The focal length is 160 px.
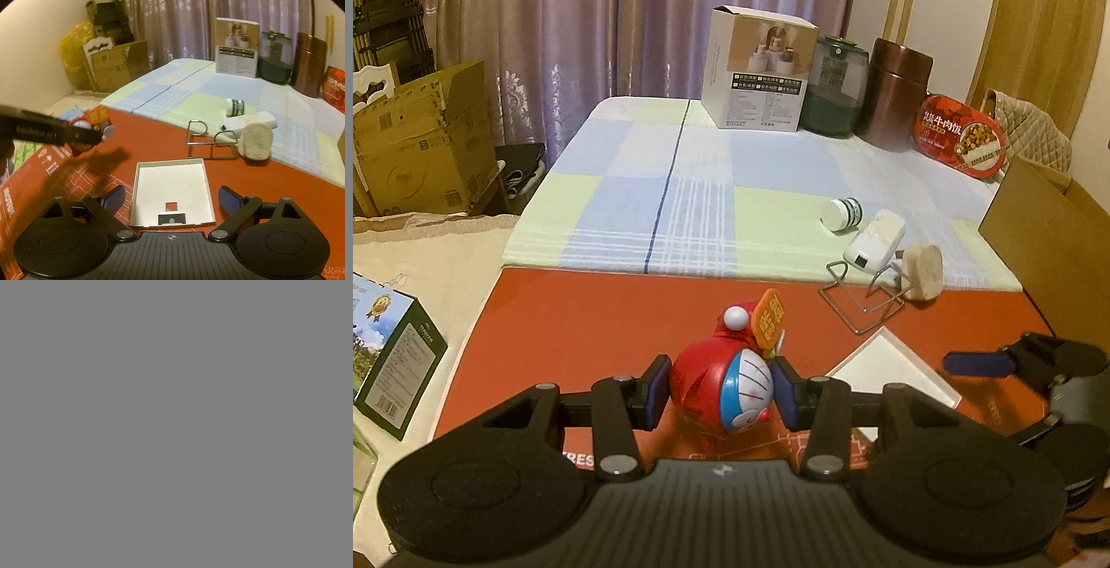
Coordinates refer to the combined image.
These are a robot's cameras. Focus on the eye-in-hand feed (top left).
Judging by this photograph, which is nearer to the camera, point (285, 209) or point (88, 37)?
point (285, 209)

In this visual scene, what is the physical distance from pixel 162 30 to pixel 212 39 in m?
0.541

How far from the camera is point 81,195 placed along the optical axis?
18.8 cm

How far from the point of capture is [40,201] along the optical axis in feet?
0.584

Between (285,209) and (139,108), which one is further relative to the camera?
(139,108)

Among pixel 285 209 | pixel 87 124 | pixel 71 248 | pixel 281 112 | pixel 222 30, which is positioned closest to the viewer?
pixel 71 248

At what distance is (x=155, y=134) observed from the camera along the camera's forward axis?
0.880 ft

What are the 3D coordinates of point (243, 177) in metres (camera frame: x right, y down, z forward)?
(0.091, 0.036, 0.189)

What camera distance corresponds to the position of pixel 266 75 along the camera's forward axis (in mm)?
400

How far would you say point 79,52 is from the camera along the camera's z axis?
40.95 inches

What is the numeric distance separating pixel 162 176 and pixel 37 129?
0.500 ft

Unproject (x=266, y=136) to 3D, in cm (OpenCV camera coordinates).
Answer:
(12.6, -1.8, 18.8)

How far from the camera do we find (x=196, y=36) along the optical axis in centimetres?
119.9

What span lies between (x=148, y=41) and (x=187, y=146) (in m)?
1.700

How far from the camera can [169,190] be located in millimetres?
187

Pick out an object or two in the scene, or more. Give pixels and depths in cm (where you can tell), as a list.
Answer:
- small green-banded white bottle (236, 106): 26.6 cm
- cream plug-shaped block (255, 141): 19.1 cm
- white oblong case (264, 117): 25.0 cm
- shallow white square cardboard tray (172, 186): 19.0 cm
- bent wire stand (211, 143)

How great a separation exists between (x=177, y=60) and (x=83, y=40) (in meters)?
1.049

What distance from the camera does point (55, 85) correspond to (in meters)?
1.147
